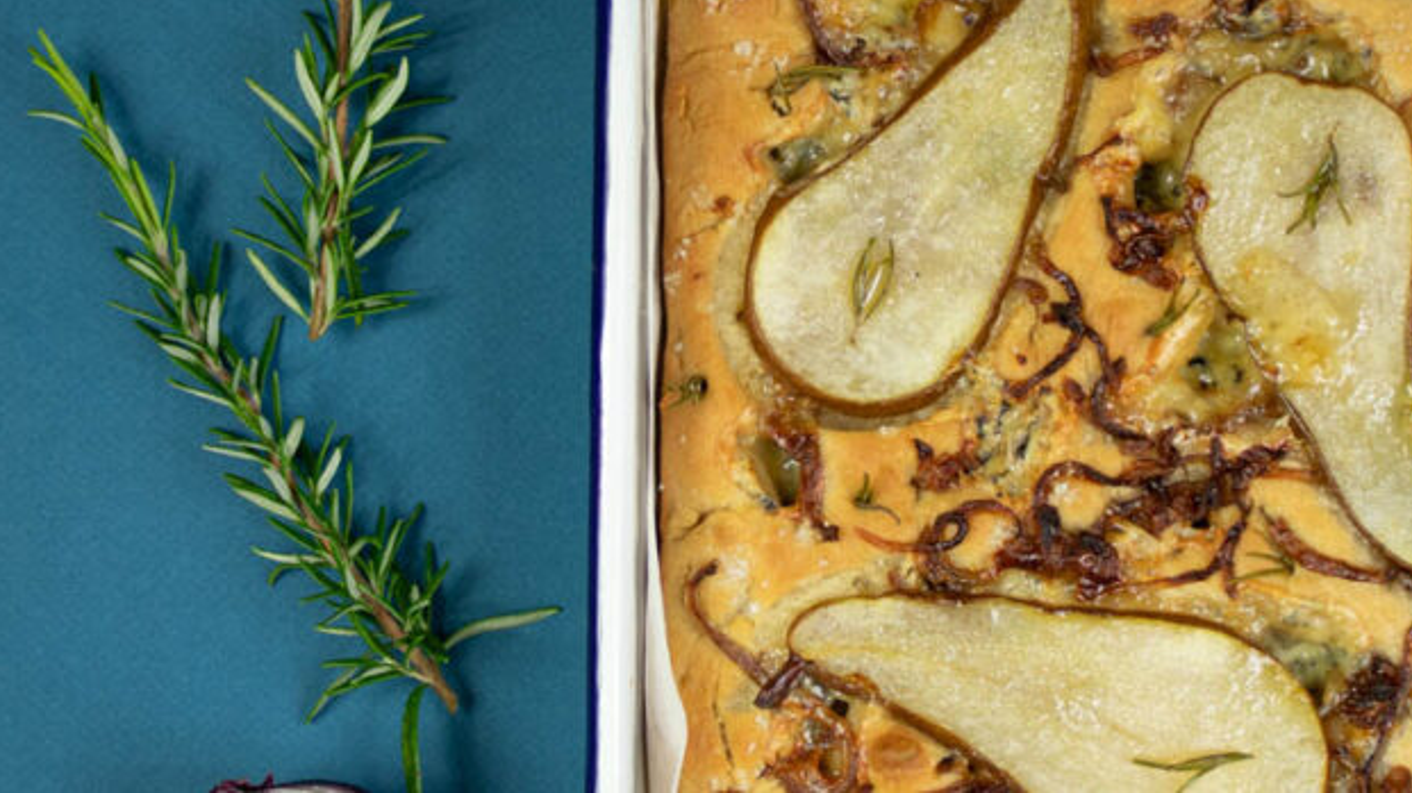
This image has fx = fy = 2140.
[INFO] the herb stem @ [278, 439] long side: 0.172 meters.
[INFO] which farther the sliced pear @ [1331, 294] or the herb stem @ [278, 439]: The herb stem.
